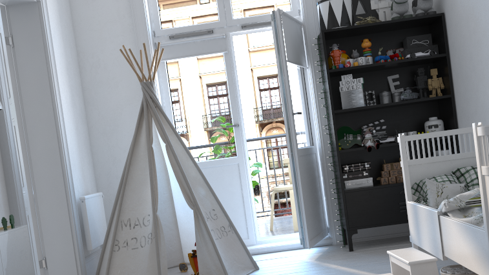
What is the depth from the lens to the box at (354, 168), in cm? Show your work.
Edge pixels: (342, 169), (370, 165)
True size across the view ~ 22.4 cm
Size in the image = sqrt((370 - 342)**2 + (169 - 165)**2) = 28 px
Focal length ~ 570 px
Depth = focal length * true size / size in the image = 570 * 22.4 / 28 = 456.0 cm
